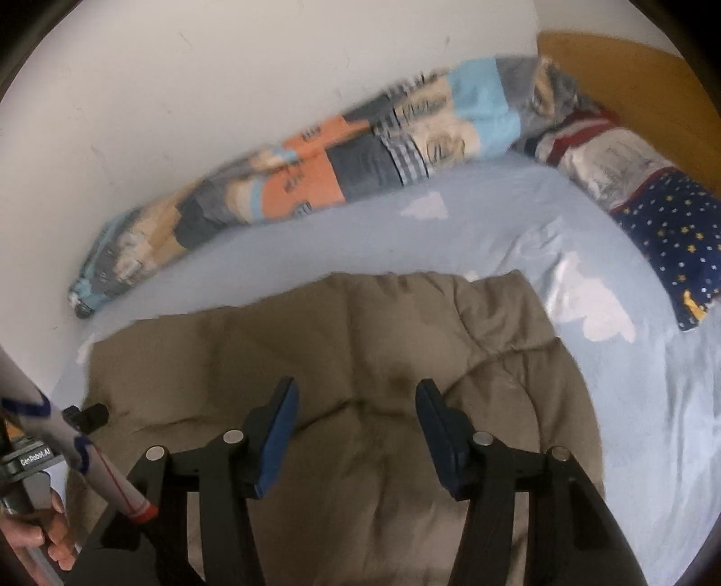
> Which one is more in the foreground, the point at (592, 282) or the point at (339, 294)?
The point at (339, 294).
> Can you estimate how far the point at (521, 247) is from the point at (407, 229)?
Approx. 18 centimetres.
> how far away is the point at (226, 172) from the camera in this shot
Approx. 54 centimetres.
